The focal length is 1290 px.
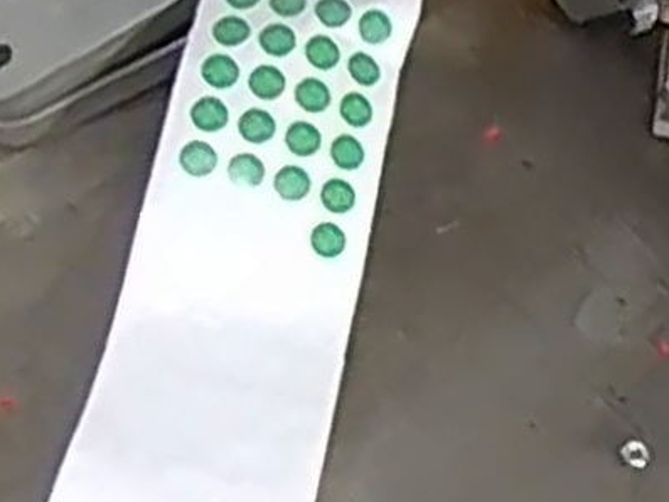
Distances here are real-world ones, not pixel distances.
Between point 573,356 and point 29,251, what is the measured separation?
0.510 feet

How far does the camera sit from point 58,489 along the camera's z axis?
1.001 ft

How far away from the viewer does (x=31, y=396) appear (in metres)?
0.345

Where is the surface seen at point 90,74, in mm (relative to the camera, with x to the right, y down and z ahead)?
(-70, -51, 382)

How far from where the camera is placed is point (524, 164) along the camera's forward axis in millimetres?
380

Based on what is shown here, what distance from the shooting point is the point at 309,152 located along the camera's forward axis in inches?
14.05

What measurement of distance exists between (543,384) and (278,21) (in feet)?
0.407

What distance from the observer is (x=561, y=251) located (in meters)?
0.363

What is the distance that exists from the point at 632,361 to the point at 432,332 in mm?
55

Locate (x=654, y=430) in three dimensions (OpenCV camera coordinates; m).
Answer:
(0.084, 0.047, 0.330)

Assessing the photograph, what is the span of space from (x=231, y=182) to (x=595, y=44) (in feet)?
0.426

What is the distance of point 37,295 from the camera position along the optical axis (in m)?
0.365

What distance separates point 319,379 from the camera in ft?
1.098

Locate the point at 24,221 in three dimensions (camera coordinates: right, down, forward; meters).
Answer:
(-0.088, -0.008, 0.375)

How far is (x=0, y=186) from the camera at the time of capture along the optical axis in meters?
0.385

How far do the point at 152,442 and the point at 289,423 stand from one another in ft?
0.114

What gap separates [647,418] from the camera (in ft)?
1.090

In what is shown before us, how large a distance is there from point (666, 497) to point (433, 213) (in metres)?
0.105
